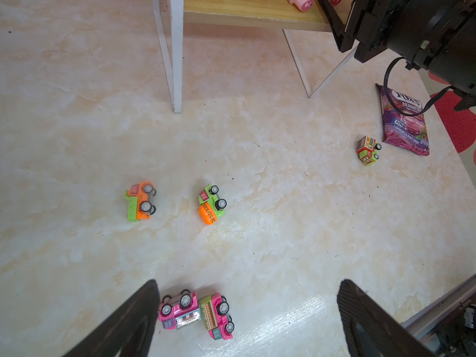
Please identify which of the purple bag near (404, 123) and the orange truck near (140, 201) is nearest the camera. Answer in a sentence. Answer: Out of the purple bag near (404, 123) and the orange truck near (140, 201), closest to the camera is the orange truck.
What's the depth of the green truck near (211, 204) in this frame? No need to be exact. Answer in a sentence. Answer: Along the camera's viewing axis, the green truck near (211, 204) is 12 inches out.
Judging from the image, how far is the spot at pixel (301, 233) from the brown truck near (368, 151)? No need to be exact. Answer in a sentence. Answer: The spot at pixel (301, 233) and the brown truck near (368, 151) are 9 inches apart.
Tell me which of the brown truck near (368, 151) and the spot at pixel (65, 174) sits nearer to the lens. Answer in a sentence. Answer: Looking at the brown truck near (368, 151) and the spot at pixel (65, 174), the camera sits closer to the spot at pixel (65, 174).
